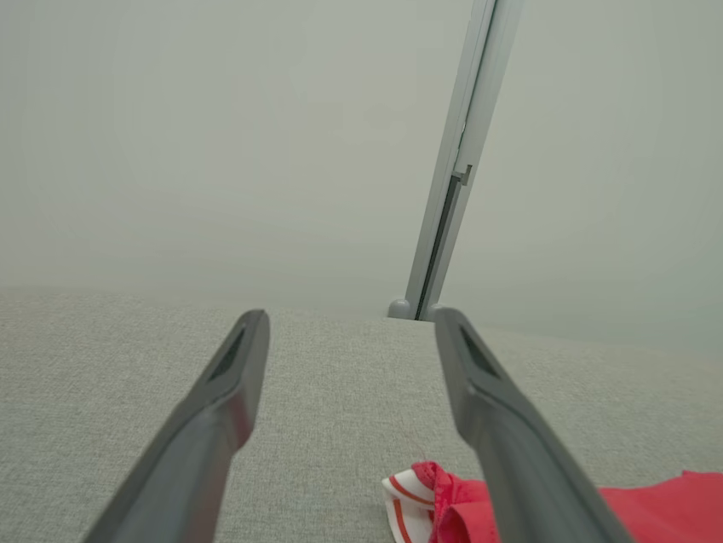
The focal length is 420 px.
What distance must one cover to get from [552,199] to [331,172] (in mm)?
385

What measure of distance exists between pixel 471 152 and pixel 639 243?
1.230ft

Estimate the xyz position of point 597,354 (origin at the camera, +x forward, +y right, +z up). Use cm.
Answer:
(46.9, 27.0, -9.5)

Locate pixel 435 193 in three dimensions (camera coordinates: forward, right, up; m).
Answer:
(0.723, 0.128, 0.133)

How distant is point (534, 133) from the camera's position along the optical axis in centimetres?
68.8

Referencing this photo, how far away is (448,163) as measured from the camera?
70.5cm

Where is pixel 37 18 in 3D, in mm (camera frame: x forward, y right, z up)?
(583, -456, 357)

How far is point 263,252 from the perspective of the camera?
0.74 m

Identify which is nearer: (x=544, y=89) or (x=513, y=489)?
(x=513, y=489)

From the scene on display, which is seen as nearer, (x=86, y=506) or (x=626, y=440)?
(x=86, y=506)

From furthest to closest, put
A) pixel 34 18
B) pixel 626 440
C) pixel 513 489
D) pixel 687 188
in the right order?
1. pixel 687 188
2. pixel 34 18
3. pixel 626 440
4. pixel 513 489

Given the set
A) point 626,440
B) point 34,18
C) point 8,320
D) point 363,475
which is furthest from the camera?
point 34,18

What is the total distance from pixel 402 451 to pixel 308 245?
513mm

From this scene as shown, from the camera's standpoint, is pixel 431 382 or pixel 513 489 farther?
pixel 431 382

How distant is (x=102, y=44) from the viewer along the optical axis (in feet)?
1.98

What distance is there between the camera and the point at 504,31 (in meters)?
0.63

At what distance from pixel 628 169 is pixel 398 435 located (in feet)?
2.22

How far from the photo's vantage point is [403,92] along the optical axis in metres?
0.66

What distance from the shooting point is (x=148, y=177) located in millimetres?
681

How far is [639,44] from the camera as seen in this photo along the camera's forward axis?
641 mm

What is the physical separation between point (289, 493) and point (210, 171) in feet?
1.88

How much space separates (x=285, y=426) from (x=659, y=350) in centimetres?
49.0

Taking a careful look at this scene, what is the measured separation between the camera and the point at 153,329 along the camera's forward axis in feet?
1.22
